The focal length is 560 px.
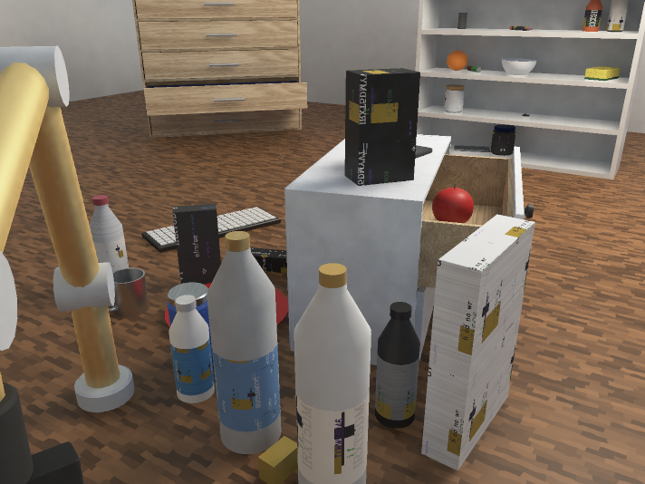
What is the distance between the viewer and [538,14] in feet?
6.91

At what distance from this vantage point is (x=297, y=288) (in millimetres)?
961

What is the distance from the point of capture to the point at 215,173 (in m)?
2.09

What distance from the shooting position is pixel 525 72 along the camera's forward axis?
2.10 m

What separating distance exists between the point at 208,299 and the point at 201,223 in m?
0.50

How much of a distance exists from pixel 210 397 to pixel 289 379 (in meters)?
0.13

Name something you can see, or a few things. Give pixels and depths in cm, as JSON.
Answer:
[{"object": "box", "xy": [197, 242], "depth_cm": 119.8}, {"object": "bottle", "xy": [191, 353], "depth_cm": 84.7}, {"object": "block", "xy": [278, 461], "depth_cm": 71.9}]

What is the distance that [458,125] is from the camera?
2.40 metres

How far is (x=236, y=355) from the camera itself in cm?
71.7

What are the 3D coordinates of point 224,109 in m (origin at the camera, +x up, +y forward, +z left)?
(0.584, 2.486, 0.433)

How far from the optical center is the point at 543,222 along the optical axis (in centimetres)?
160.6

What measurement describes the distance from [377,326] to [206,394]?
0.979ft

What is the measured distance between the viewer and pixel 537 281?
126.5cm

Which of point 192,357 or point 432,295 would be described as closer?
point 192,357

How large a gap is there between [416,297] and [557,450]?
0.968 ft

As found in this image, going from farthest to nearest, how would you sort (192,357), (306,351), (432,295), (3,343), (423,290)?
(432,295), (423,290), (192,357), (306,351), (3,343)

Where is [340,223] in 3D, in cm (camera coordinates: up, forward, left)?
(2.9, 89.2, -2.8)

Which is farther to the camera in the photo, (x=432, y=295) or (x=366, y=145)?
(x=432, y=295)
